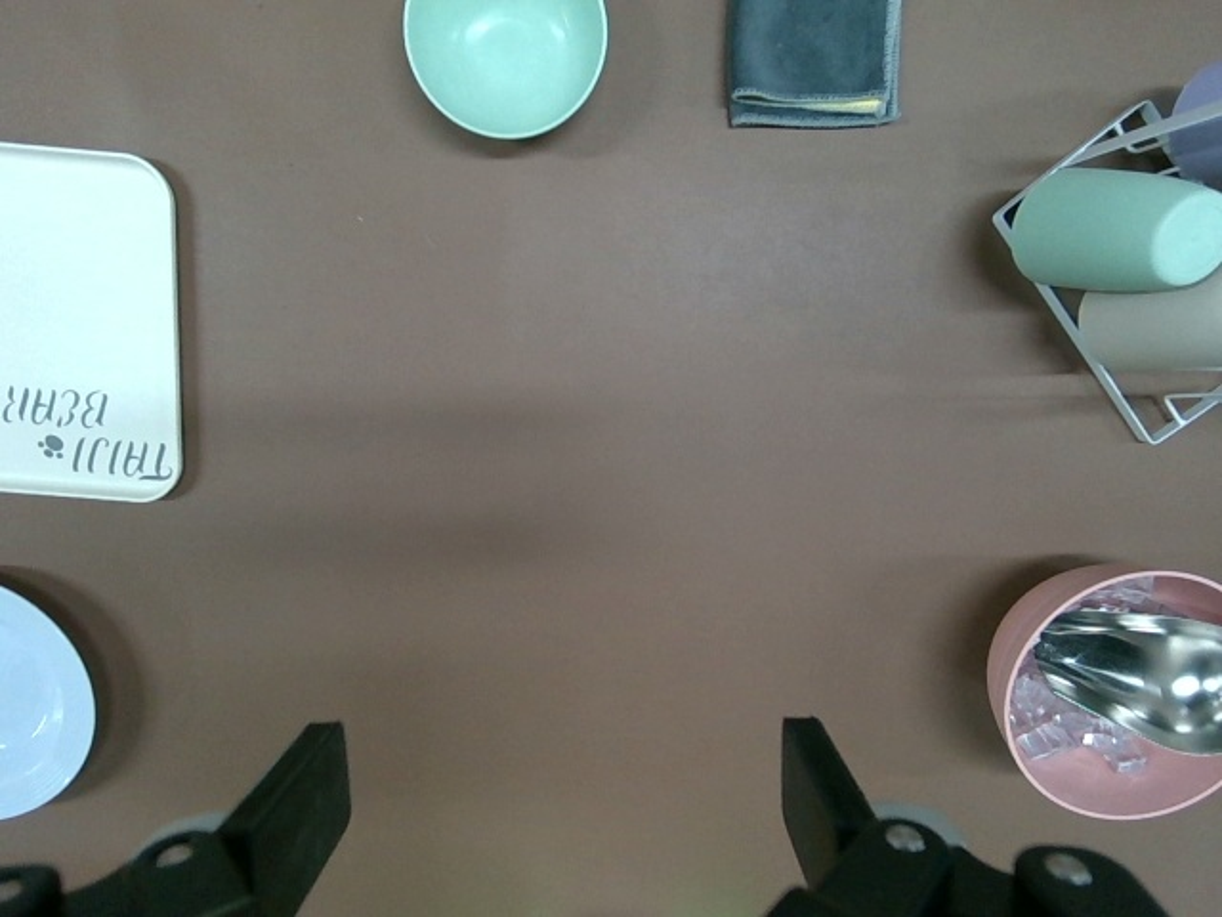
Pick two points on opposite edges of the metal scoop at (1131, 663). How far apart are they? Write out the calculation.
Real span ≈ 9.0 cm
Edges: (1125, 725), (1137, 613)
Span in pixels = √((1137 - 1125)² + (725 - 613)²) = 113 px
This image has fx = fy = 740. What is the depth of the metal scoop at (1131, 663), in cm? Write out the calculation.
Depth = focal length · real span / span in pixels = 740 · 9.0 / 113 = 58.9 cm
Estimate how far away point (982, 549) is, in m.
0.605
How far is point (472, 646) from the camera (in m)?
0.622
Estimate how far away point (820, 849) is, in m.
0.122
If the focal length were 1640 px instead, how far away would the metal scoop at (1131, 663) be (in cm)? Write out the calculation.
Depth = focal length · real span / span in pixels = 1640 · 9.0 / 113 = 130.6 cm
